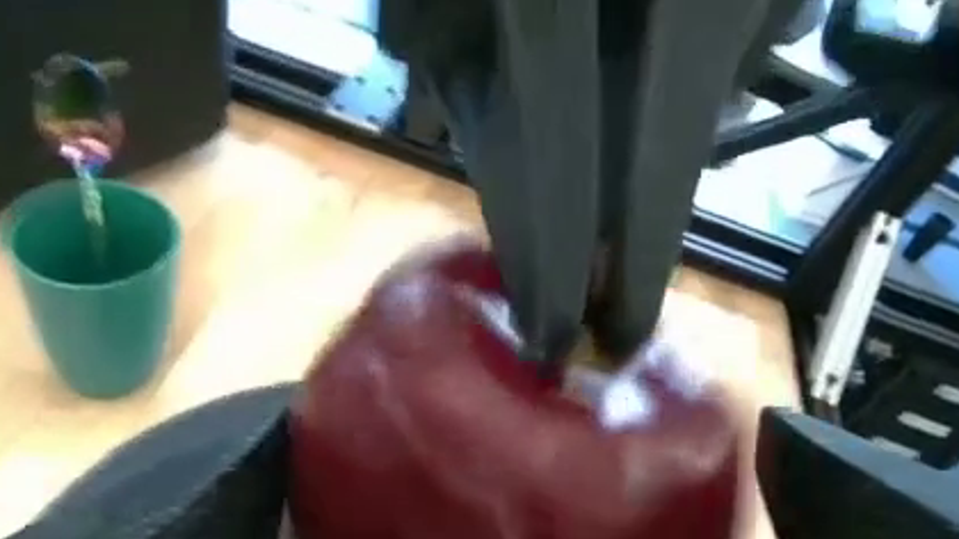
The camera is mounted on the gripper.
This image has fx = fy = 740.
Q: The apple at 512,446 sideways from the fingers: how far? Give it in centimeters. Tell me briefly.
A: Roughly 0.3 cm to the left.
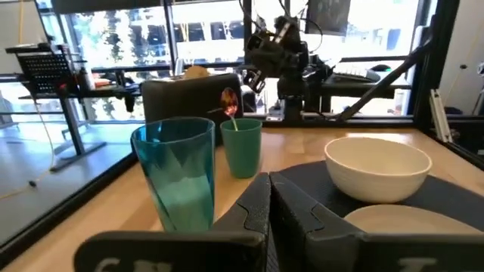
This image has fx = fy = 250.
Q: The spoon at 231,113 sideways from the fingers: how far? Give it in centimeters. Tell me briefly.
A: Roughly 3.7 cm to the left.
